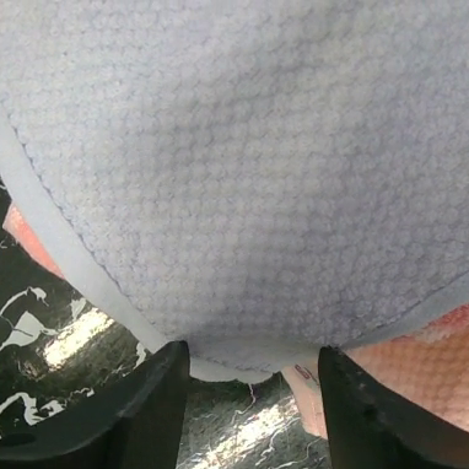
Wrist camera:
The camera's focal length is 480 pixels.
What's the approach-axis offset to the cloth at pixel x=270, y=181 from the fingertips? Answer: 2 centimeters
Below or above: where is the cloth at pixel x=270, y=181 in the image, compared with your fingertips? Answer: Above
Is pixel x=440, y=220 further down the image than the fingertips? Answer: No
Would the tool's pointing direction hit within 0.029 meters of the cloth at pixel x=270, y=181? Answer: No
